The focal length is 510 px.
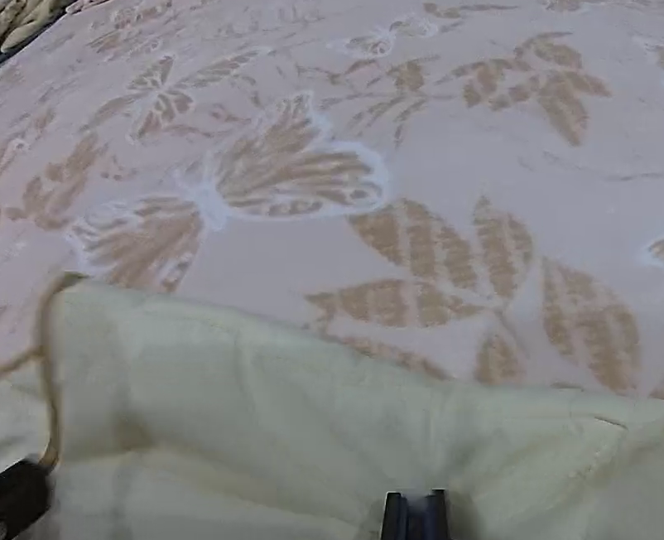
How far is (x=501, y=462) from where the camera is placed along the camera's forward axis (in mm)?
106

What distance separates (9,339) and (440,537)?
0.209m

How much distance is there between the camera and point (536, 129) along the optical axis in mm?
204

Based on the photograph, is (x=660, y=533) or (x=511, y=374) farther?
(x=511, y=374)

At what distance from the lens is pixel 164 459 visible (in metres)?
0.131

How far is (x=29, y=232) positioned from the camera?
268 millimetres

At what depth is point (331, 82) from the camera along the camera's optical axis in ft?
0.911

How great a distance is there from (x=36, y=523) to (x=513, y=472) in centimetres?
14.3

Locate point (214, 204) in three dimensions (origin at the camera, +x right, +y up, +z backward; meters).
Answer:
(-0.051, 0.029, -0.218)

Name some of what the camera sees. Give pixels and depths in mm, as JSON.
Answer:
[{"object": "pink butterfly-patterned bed", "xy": [505, 118], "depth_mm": 214}]

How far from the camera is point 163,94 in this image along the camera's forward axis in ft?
1.129

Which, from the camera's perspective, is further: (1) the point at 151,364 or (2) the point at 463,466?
(1) the point at 151,364

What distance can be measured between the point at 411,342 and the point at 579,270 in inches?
2.27

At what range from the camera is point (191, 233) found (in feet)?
0.683

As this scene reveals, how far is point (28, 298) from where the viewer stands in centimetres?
22.0

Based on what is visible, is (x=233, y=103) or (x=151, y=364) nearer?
(x=151, y=364)

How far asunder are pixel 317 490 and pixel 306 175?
136 mm

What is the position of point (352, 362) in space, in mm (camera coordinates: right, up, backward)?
(5, -23, -125)
